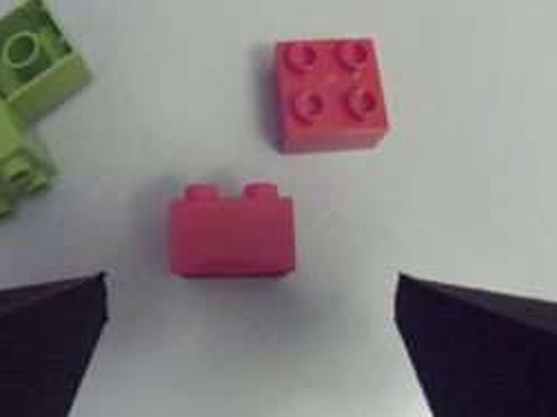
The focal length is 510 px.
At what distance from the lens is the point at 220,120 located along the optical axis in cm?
16.5

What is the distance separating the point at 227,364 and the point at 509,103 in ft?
0.447

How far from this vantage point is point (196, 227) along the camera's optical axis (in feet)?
0.416

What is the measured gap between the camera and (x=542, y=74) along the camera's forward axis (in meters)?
0.177

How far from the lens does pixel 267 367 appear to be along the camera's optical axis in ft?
0.498

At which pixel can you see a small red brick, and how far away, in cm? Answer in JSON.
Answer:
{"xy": [231, 229], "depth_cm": 12.7}

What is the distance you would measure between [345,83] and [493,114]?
0.063 metres

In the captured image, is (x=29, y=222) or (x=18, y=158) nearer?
(x=18, y=158)

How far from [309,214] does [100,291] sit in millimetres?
75

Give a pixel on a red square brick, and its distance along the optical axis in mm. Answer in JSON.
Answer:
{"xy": [331, 94], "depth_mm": 150}

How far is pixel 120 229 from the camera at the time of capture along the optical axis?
0.513 feet

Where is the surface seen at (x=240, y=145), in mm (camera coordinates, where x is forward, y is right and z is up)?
(164, -12, 21)

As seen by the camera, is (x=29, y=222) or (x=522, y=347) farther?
(x=29, y=222)

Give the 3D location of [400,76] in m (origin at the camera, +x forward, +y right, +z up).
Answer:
(0.172, 0.044, 0.046)

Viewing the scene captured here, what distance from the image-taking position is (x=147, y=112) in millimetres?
164

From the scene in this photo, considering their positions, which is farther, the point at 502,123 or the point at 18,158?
the point at 502,123

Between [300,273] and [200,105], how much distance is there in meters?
0.065

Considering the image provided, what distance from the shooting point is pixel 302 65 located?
0.482 feet

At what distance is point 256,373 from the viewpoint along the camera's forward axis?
0.497 ft
